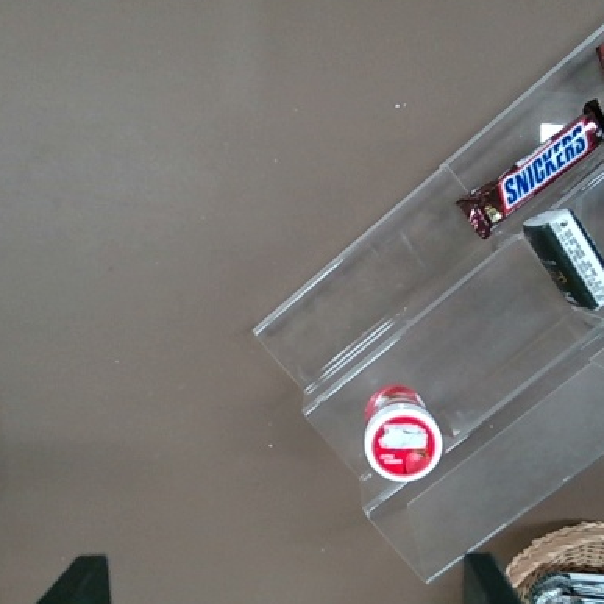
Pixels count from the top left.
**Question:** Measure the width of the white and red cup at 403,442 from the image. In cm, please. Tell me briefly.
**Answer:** Looks like 5.3 centimeters.

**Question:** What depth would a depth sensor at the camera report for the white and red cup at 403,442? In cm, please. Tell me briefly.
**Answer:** Roughly 42.5 centimeters from the viewpoint.

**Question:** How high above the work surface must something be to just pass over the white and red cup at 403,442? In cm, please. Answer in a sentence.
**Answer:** Its top is 17.3 centimeters up.

